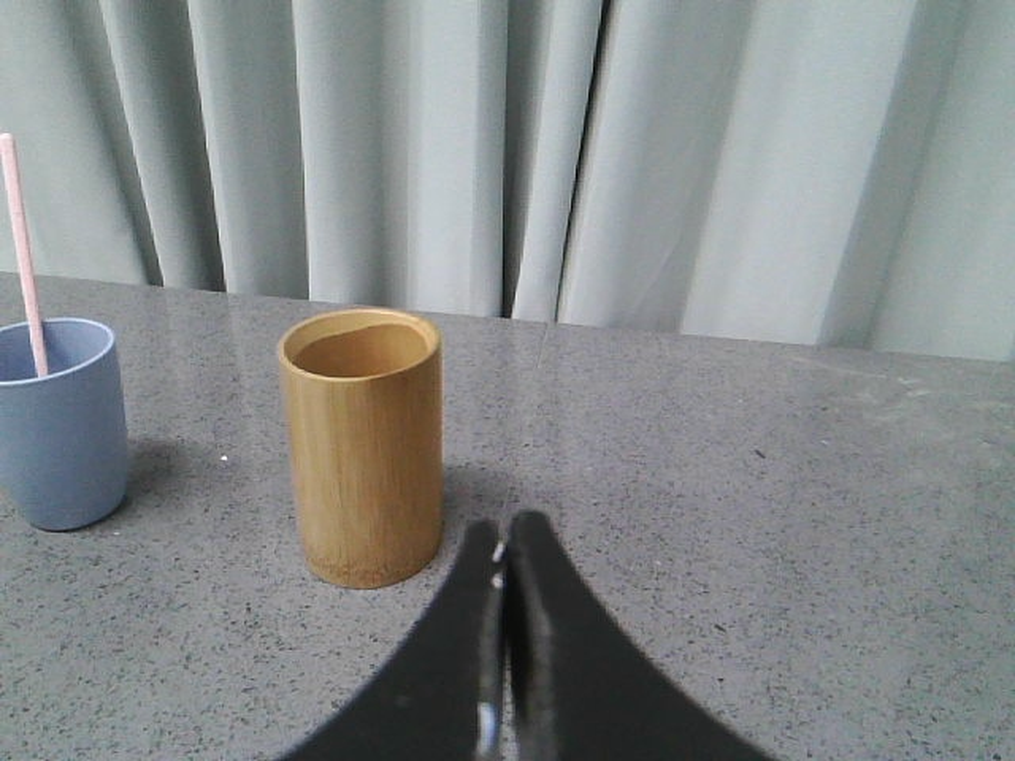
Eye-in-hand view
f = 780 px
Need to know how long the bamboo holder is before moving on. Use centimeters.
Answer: about 14.9 cm
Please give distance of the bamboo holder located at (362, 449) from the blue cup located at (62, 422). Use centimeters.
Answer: about 16.6 cm
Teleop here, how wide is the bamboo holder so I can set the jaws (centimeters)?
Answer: about 7.5 cm
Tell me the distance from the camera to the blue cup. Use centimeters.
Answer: about 40.8 cm
